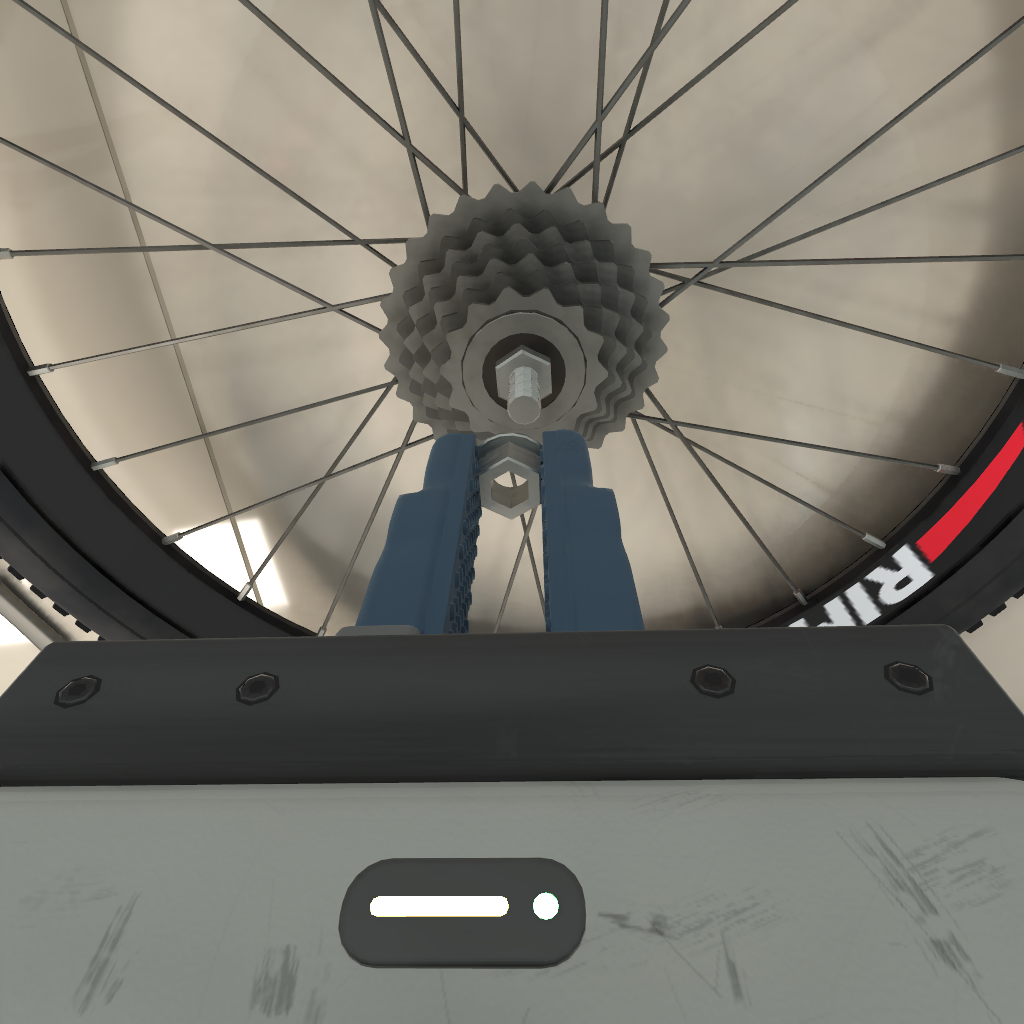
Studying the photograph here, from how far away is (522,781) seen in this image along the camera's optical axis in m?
0.063

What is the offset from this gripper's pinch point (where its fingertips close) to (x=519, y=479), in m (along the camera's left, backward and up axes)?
(-0.005, -0.200, 0.007)

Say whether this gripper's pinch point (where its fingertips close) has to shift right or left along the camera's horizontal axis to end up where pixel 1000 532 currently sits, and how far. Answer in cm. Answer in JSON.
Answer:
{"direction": "right", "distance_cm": 21.5}

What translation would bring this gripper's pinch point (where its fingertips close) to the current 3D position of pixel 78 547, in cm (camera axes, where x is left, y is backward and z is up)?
(19.9, -13.3, -2.8)

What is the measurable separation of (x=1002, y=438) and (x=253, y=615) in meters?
0.353

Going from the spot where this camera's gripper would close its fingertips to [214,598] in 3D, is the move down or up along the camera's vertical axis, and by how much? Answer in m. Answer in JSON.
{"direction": "down", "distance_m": 0.055}

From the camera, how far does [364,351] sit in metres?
0.350

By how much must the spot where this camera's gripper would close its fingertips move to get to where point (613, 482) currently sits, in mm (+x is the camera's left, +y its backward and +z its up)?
(-56, -192, 5)

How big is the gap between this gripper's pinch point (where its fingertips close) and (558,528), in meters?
0.046

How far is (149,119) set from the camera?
0.325 m

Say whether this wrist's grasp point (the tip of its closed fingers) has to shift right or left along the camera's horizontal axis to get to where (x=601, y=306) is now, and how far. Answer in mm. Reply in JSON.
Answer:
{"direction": "right", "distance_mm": 28}

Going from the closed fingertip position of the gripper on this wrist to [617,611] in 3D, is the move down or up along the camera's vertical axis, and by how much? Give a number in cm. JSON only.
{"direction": "down", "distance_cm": 2.7}

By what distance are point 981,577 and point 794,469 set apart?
0.095 m

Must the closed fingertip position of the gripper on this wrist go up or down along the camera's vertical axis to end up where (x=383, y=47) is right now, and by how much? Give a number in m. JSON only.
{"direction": "up", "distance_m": 0.127}

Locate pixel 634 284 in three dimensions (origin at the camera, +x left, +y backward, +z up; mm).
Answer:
(-40, -213, 75)

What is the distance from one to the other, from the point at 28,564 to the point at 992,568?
431 millimetres

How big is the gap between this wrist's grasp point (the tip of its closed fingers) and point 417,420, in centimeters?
8.7

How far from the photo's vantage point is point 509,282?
0.190 metres

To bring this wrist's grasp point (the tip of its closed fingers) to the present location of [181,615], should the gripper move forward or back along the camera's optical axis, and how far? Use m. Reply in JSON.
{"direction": "forward", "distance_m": 0.157}

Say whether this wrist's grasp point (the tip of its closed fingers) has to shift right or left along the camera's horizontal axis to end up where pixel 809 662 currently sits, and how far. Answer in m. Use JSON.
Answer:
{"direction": "right", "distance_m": 0.033}
